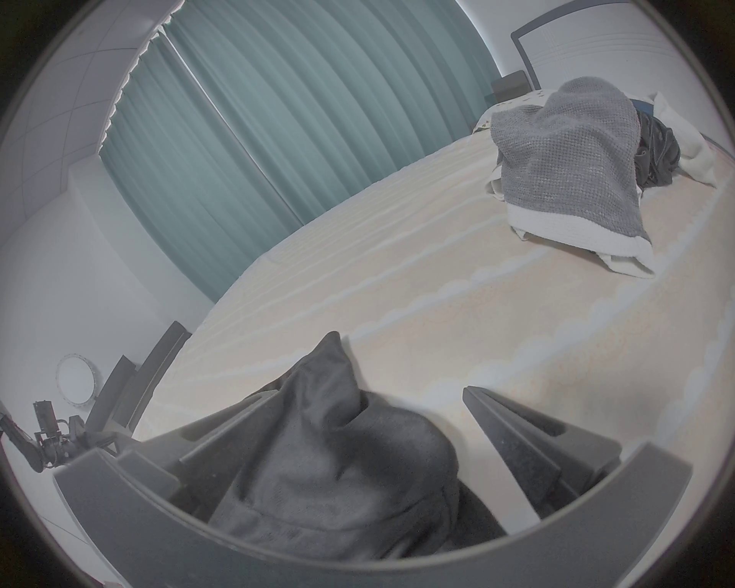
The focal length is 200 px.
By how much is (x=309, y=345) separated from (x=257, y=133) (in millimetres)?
1506

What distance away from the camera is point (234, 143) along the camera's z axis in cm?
100.6

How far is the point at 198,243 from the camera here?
1.539 metres

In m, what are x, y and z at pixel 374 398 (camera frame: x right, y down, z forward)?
(0.004, 0.066, 0.117)

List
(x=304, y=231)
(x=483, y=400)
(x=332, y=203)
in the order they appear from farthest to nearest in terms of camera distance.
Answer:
(x=332, y=203) → (x=304, y=231) → (x=483, y=400)

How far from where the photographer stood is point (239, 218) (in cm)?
138.7

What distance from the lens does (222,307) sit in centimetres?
74.1

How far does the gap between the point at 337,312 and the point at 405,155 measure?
124.9 cm

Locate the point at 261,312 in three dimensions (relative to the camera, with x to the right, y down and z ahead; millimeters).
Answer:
(-220, 39, 380)

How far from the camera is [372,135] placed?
100.4 centimetres

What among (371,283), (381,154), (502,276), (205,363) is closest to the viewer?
(502,276)

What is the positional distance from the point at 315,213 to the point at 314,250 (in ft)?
3.217

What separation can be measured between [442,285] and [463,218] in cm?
12.5

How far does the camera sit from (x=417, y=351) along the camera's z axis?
139mm

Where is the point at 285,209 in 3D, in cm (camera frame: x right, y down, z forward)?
(-61.3, -62.4, 133.2)

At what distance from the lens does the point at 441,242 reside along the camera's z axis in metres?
0.223

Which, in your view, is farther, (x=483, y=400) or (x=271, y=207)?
(x=271, y=207)

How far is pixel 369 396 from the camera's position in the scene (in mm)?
118

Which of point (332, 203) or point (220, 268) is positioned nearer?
point (332, 203)

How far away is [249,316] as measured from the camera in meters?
0.415

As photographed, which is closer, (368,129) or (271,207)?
(368,129)

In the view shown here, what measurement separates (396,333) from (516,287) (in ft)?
0.332

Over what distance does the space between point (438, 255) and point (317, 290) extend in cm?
18.8
